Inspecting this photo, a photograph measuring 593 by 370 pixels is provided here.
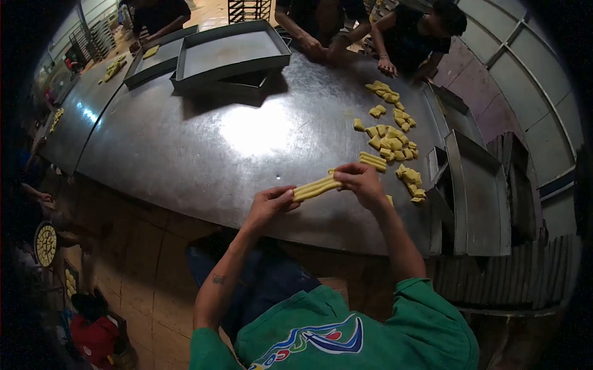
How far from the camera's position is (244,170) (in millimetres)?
512

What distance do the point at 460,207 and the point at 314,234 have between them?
437 millimetres

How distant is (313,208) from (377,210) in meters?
0.18

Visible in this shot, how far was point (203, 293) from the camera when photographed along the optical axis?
30.3 cm

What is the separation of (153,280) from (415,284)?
6.101 feet

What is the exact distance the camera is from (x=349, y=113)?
2.058 ft

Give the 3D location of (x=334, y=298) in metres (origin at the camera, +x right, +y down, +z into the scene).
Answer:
(0.088, 0.273, 0.426)

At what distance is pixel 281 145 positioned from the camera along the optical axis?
1.809ft

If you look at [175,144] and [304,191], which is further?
[175,144]

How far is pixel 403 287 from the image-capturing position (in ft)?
0.98

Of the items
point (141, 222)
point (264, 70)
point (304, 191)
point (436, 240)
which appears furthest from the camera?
point (141, 222)

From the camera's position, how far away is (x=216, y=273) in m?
0.33

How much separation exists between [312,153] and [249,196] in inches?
8.73

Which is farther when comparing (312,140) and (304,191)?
(312,140)

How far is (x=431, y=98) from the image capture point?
2.554ft

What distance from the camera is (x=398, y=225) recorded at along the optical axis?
34.7 centimetres

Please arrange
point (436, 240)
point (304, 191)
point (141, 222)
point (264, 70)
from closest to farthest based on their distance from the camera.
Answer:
point (304, 191) → point (436, 240) → point (264, 70) → point (141, 222)

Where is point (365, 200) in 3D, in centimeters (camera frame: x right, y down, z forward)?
(13.7, 1.8, 38.4)

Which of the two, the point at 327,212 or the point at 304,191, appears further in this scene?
the point at 327,212

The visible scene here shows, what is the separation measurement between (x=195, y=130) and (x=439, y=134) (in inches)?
39.27

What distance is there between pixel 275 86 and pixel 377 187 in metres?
0.51

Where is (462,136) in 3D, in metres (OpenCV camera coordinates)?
(0.548, -0.187, 0.442)

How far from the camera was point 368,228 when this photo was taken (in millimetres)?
509
